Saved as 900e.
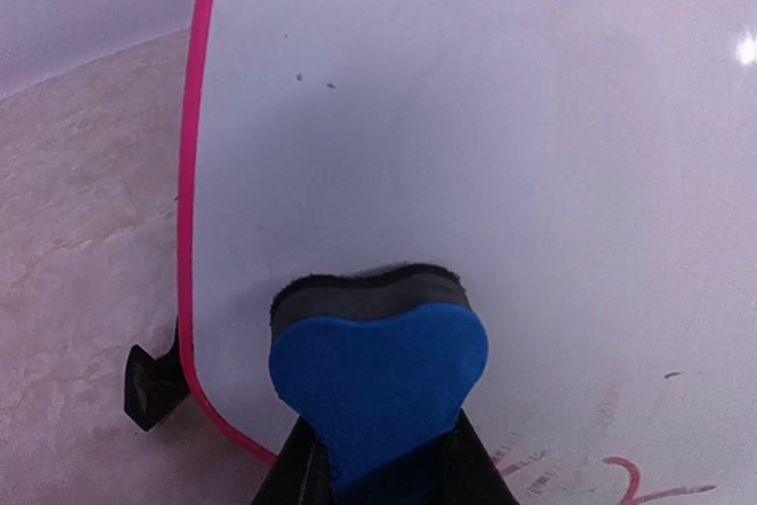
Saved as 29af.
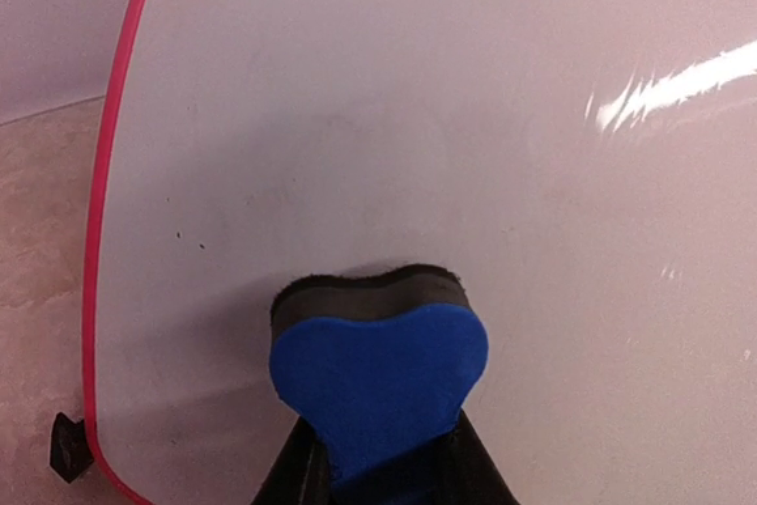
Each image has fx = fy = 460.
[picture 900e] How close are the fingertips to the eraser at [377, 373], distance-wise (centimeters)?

2.4

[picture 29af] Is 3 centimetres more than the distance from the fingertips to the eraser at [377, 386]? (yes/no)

Yes.

